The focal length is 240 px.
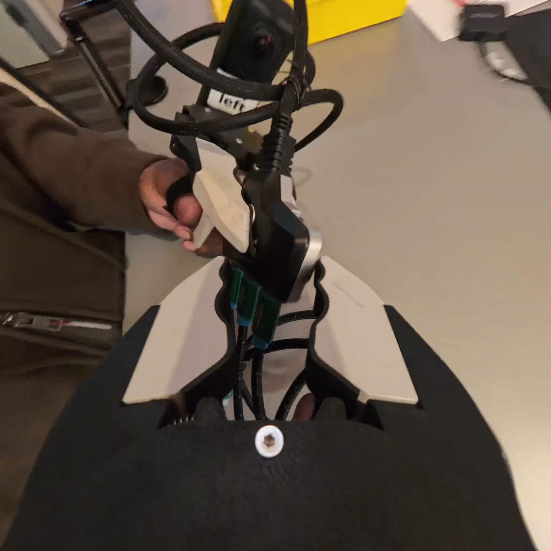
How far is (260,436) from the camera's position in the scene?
0.169 feet

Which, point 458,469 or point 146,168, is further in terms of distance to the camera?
point 146,168

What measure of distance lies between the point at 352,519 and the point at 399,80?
474mm

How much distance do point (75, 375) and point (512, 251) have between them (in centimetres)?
45.4

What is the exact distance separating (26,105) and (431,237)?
462 millimetres

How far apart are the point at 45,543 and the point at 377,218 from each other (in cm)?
31.8

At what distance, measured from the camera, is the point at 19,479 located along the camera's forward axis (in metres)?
0.175

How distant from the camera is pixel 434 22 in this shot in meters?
0.371

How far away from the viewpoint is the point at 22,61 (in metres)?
2.145

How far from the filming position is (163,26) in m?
0.434

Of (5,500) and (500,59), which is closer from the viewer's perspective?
(5,500)

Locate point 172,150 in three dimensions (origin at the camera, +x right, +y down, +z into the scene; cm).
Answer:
(-6.8, -8.3, 15.9)

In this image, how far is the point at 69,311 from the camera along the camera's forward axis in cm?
21.8

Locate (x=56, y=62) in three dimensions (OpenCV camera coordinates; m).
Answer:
(-1.929, -1.868, 2.102)

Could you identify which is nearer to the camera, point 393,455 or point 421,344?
point 393,455

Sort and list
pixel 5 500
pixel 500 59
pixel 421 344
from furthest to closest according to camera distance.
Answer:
pixel 500 59 → pixel 5 500 → pixel 421 344

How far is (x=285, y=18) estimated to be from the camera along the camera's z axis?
15.5cm

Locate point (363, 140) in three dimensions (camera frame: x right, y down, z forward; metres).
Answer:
(0.118, -0.182, 0.324)

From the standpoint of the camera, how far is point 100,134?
25.8 cm

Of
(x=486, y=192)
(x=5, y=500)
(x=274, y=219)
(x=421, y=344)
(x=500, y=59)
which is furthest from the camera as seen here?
(x=500, y=59)

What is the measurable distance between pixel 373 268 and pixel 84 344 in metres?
0.300

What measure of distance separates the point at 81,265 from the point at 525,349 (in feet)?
1.476

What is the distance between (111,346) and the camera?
25.7 centimetres
